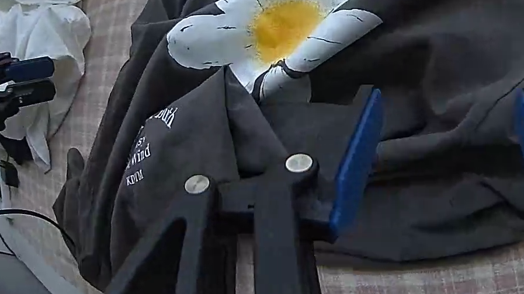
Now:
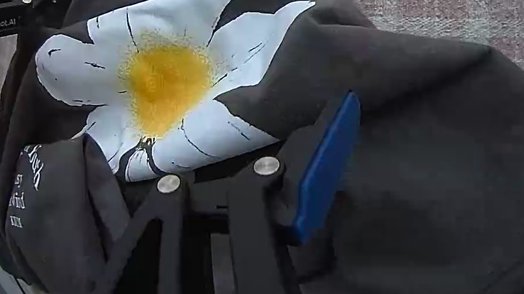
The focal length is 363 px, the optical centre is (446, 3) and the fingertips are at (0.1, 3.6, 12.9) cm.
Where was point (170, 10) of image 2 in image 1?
out of view
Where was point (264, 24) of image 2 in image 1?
out of view
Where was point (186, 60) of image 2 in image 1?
[301, 9]
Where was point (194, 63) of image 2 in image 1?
[307, 10]
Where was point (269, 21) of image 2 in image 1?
out of view
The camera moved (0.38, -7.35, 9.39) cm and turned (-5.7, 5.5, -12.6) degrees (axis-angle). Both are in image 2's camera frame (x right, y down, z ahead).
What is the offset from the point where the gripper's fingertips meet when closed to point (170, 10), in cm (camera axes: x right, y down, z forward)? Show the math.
In image 1: out of view, so can't triangulate
Depth ≈ 14.6 cm
Right of the camera ≈ -14.1 cm
Down from the camera ≈ 0.4 cm
From the fingertips = (right, down, depth) - fingertips = (-14.1, 0.4, 14.6) - (0.1, 3.6, 12.9) = (-14.2, -3.2, 1.7) cm
Between the fingers? no
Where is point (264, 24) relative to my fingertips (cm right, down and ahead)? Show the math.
In image 1: out of view, so can't triangulate
Depth ≈ 15.4 cm
Right of the camera ≈ -8.5 cm
Down from the camera ≈ 1.0 cm
From the fingertips = (right, down, depth) - fingertips = (-8.5, 1.0, 15.4) - (0.1, 3.6, 12.9) = (-8.6, -2.6, 2.5) cm
Between the fingers? no
